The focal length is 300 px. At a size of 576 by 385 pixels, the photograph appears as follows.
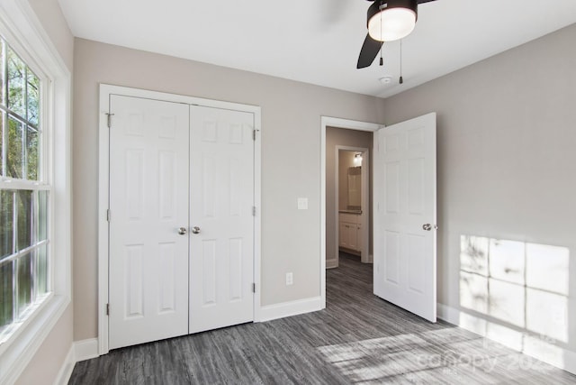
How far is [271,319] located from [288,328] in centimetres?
26

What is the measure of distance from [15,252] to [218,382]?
1.46 m

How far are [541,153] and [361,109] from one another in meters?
1.90

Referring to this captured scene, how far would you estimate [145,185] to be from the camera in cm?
257

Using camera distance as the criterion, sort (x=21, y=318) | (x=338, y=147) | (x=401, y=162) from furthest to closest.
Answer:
(x=338, y=147), (x=401, y=162), (x=21, y=318)

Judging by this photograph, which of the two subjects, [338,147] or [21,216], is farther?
[338,147]

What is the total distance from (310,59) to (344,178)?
4377mm

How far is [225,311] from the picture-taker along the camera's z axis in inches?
114

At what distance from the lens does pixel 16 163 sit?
5.04ft

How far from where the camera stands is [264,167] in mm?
3096

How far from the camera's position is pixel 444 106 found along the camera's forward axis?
315cm

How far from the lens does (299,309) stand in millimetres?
3271

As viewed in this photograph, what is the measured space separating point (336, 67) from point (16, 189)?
2637 mm

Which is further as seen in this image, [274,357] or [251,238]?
[251,238]

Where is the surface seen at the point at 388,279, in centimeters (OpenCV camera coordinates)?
(121, 104, 360)

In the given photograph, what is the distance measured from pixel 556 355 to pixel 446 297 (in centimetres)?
95

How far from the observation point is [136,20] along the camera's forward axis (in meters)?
2.16

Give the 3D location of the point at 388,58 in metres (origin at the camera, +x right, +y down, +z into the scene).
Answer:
(0.93, -1.24, 2.77)

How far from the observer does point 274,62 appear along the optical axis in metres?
2.85

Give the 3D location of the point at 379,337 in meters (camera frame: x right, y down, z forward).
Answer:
(0.83, 1.32, 2.73)

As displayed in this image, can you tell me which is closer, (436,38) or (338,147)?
(436,38)

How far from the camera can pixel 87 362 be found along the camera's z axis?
7.58ft

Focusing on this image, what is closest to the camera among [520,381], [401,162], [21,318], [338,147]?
[21,318]
